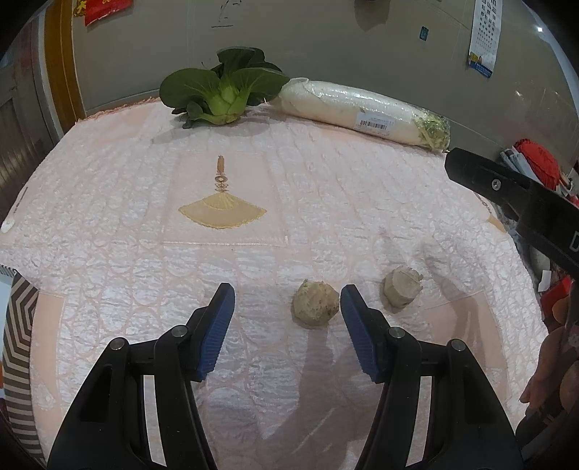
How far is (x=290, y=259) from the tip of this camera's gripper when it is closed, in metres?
0.039

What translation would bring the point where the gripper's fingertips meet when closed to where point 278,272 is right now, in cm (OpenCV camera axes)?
(-0.5, -0.9, 2.7)

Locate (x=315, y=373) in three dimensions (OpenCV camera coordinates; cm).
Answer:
(1.7, 8.4, 11.8)

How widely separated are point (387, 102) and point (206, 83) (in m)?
0.257

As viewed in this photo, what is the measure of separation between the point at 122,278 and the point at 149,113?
33.3 centimetres

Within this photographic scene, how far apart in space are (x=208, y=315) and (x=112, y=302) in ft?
0.338

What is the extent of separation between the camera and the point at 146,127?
271 mm

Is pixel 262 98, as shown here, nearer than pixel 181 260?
No

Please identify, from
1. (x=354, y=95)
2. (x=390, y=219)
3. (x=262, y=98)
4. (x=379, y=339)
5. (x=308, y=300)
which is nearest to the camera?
(x=379, y=339)

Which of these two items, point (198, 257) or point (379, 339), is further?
point (198, 257)

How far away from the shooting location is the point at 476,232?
0.212 m

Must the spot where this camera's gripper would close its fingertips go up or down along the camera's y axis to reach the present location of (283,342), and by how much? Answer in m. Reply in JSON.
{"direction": "down", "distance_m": 0.032}

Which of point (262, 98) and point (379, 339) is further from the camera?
point (262, 98)

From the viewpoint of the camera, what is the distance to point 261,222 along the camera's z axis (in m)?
0.184

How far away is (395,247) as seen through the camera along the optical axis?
0.184 m

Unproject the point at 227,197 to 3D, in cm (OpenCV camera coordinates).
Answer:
(-5.4, -3.6, 19.7)

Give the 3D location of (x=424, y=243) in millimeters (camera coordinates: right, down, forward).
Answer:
(136, 7, 191)

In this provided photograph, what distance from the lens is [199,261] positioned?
15.5 centimetres

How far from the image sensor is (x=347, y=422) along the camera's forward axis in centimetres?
9.7

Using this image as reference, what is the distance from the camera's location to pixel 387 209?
21.2 cm

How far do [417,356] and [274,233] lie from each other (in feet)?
0.453

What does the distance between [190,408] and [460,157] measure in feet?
0.503

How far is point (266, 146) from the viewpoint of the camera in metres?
0.254

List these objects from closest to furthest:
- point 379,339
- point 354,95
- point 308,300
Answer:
point 379,339 → point 308,300 → point 354,95

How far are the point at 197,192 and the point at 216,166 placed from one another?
43mm

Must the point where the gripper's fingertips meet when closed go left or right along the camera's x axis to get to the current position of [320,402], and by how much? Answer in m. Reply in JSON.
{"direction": "right", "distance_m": 0.021}

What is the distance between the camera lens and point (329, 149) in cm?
26.8
